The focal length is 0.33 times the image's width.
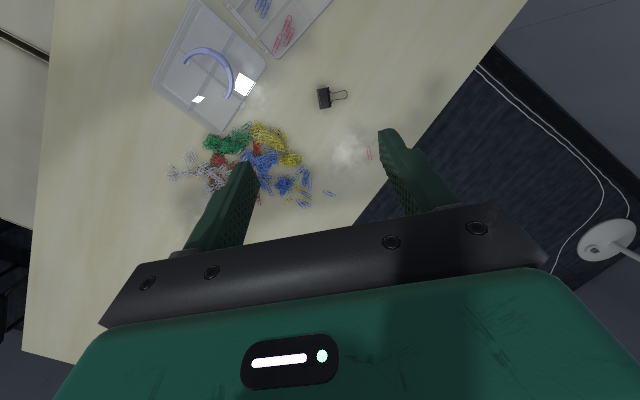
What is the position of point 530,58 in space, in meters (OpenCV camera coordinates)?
(0.753, -0.506, 0.828)

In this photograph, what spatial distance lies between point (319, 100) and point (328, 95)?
1.9cm

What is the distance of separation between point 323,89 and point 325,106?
2.6cm

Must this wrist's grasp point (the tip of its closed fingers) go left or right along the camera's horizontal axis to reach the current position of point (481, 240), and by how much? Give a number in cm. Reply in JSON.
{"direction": "right", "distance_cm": 4.1}

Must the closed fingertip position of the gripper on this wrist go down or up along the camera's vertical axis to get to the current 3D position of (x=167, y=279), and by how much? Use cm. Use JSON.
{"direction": "down", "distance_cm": 5.0}

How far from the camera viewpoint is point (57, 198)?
480mm

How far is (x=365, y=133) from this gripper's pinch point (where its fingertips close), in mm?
310

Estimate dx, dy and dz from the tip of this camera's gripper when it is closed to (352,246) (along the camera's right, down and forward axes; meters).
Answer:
(0.012, 0.039, -0.089)

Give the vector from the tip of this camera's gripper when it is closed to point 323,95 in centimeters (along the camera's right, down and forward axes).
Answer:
(0.9, -14.9, 23.7)

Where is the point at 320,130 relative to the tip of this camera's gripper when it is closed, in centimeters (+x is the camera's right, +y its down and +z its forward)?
(0.4, -10.2, 27.7)

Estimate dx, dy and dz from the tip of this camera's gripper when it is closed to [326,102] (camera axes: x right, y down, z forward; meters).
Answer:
(0.014, -0.139, 0.243)

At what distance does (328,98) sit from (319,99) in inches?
0.68

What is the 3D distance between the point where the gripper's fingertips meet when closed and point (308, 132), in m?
0.296

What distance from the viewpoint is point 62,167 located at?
0.451 m

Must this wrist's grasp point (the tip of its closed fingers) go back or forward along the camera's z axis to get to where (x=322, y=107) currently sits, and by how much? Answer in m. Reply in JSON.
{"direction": "forward", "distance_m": 0.245}

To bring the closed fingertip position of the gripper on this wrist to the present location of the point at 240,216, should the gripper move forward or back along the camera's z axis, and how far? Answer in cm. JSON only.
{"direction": "back", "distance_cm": 2.9}

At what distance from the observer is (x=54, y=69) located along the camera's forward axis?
37.9cm

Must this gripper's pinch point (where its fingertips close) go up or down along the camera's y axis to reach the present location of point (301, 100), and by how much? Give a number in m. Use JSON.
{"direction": "up", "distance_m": 0.148}

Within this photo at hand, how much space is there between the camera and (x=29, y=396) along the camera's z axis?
155.9 centimetres

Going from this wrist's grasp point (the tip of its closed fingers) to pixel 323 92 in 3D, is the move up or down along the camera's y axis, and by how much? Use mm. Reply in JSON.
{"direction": "up", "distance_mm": 153}
